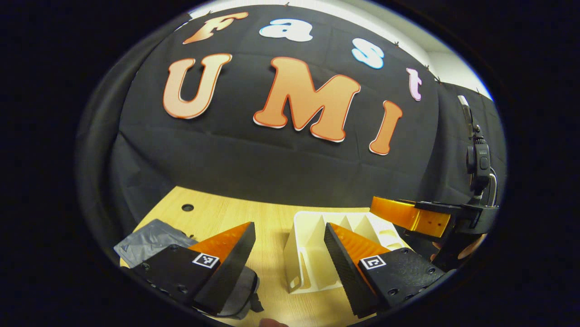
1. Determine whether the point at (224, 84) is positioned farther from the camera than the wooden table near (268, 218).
Nope
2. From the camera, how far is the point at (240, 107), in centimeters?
44.7 centimeters
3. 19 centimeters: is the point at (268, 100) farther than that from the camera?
Yep
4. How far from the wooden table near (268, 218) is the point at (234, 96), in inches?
21.0 inches
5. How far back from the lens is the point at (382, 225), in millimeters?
337 millimeters
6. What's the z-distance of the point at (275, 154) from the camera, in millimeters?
537 millimeters
